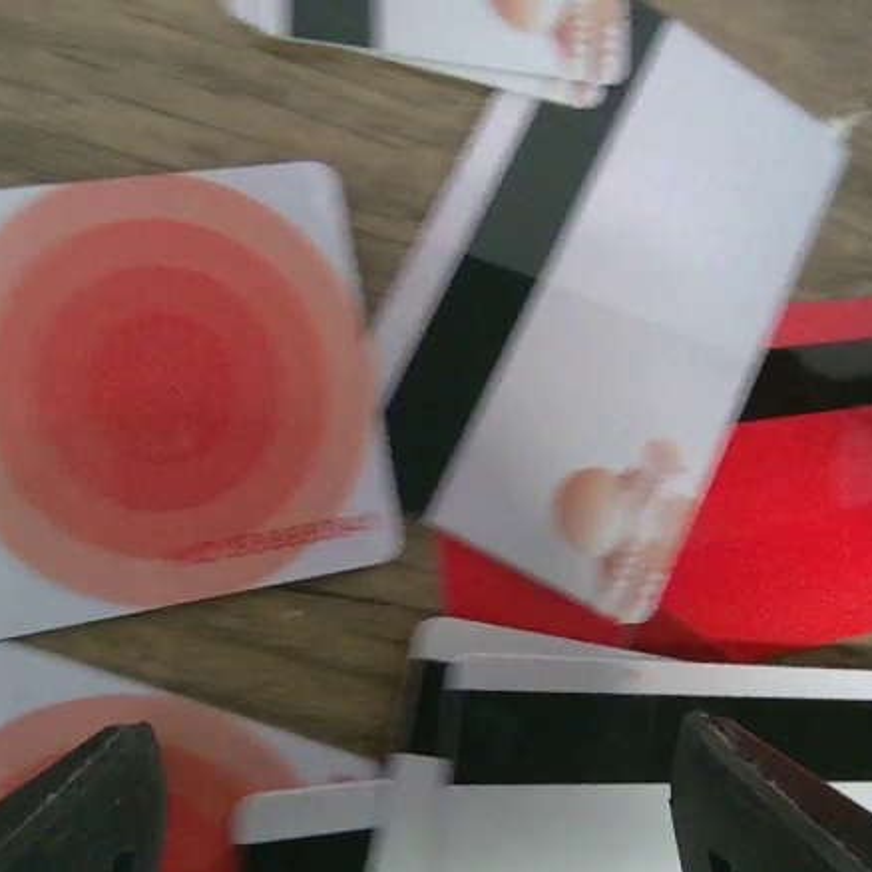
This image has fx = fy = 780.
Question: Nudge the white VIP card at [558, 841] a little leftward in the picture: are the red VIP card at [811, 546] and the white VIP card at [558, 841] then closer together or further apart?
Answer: Further apart

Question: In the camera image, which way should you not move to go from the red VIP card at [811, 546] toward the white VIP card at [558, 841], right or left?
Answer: Right

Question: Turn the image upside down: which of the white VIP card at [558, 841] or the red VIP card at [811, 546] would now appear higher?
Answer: The white VIP card

